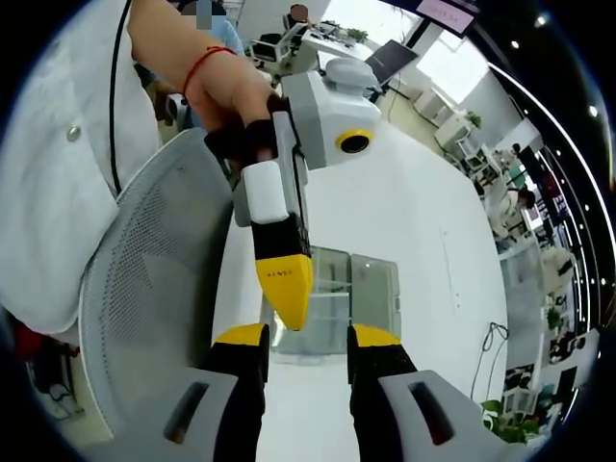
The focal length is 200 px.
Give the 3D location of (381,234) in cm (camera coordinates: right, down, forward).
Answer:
(16.2, -0.1, 43.2)

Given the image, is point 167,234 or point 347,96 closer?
point 347,96

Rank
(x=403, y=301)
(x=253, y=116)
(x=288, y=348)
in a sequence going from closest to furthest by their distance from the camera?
1. (x=253, y=116)
2. (x=288, y=348)
3. (x=403, y=301)

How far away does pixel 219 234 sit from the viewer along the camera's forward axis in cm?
32.7

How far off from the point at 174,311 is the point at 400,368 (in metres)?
0.264

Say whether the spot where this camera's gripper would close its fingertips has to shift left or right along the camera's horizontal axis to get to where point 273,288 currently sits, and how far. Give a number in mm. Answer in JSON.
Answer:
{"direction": "left", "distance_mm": 23}

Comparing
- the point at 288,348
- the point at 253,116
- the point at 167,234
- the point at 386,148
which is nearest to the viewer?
the point at 253,116

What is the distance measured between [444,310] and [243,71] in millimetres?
591

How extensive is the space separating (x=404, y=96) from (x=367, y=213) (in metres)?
5.202

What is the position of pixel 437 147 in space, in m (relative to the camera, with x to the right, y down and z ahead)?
(2.374, -1.611, 2.958)

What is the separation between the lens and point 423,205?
0.550 metres

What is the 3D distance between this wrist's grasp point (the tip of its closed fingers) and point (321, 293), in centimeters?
20.6

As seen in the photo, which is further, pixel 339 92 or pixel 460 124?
pixel 460 124

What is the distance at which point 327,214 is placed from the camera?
40.3cm

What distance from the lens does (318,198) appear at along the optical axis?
0.410 m

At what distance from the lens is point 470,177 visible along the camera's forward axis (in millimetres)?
2732

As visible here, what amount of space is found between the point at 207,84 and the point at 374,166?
510mm

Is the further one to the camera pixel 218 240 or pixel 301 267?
pixel 218 240

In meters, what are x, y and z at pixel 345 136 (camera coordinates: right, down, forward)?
(0.026, -0.070, 0.130)

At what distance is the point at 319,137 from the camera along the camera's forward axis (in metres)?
0.130

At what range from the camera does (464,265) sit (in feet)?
1.727

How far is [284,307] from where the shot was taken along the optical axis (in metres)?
0.111

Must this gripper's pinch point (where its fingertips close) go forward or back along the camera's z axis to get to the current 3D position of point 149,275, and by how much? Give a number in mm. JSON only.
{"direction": "forward", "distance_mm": 58}

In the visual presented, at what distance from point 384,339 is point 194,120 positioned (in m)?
1.033

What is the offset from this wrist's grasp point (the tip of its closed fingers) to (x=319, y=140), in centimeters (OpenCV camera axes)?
(0.3, -12.9, 0.8)

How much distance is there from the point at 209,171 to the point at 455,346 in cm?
68.5

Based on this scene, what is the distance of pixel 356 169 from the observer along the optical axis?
0.496 metres
